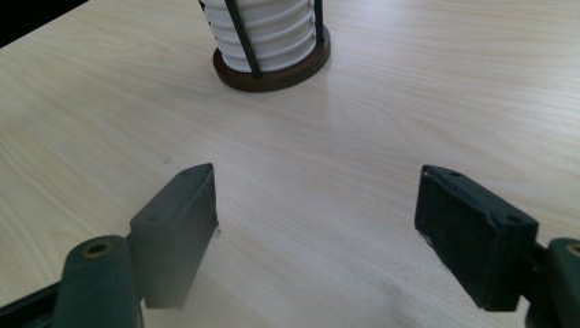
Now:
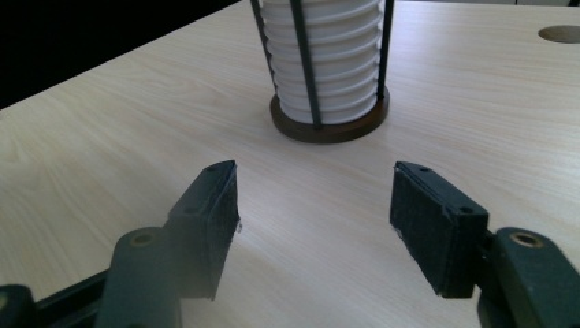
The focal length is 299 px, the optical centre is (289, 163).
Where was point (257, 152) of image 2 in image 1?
[202, 105]
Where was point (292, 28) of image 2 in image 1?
out of view
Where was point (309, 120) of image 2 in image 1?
[248, 69]
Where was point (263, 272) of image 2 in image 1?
hidden
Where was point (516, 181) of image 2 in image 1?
[439, 113]
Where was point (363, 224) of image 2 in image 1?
[296, 164]
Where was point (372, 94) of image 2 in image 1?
[310, 37]
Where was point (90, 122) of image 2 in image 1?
[35, 88]
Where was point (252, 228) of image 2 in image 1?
hidden
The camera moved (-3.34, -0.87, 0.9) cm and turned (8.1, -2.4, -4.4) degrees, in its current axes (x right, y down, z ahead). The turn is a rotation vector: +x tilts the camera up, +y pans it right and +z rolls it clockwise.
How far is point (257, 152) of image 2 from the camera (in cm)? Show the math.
Same point in image 1: (202, 105)
Lens distortion: small
With the camera's turn undone = (202, 105) rotated by (-8.1, 2.4, 4.4) degrees = (220, 143)
Shift in x = 220 - 257 = -37 px
Pixels from centre = 220 - 289 = -69 px
Depth = (focal length · move right - pixels from centre · move ahead) / shift = (299 · (-3.34) - (-69) · 0.9) / (-37) = (-998.66 - (-62.1)) / (-37) = -936.56 / (-37) = 25.3 cm
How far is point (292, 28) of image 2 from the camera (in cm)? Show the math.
Same point in image 1: out of view, so can't triangulate
Depth by eye ≈ 19.3 cm
